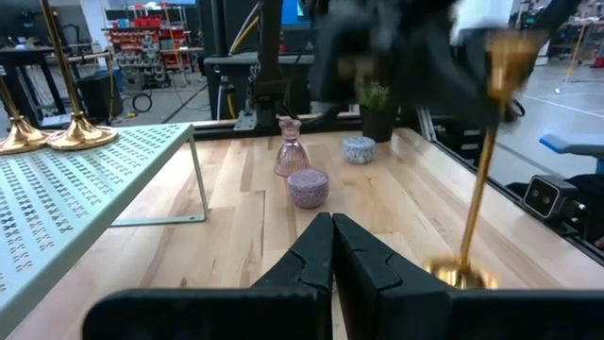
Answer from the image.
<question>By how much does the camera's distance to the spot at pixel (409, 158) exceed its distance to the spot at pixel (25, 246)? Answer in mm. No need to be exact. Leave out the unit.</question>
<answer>426</answer>
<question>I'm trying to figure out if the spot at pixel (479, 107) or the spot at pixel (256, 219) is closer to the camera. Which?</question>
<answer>spot at pixel (479, 107)</answer>
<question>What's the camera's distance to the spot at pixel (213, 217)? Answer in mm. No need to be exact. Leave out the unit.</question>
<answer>422</answer>
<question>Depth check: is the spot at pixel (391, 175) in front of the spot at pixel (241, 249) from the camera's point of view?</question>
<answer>No.</answer>
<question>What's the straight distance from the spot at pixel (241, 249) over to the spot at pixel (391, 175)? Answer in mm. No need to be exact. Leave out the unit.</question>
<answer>295</answer>
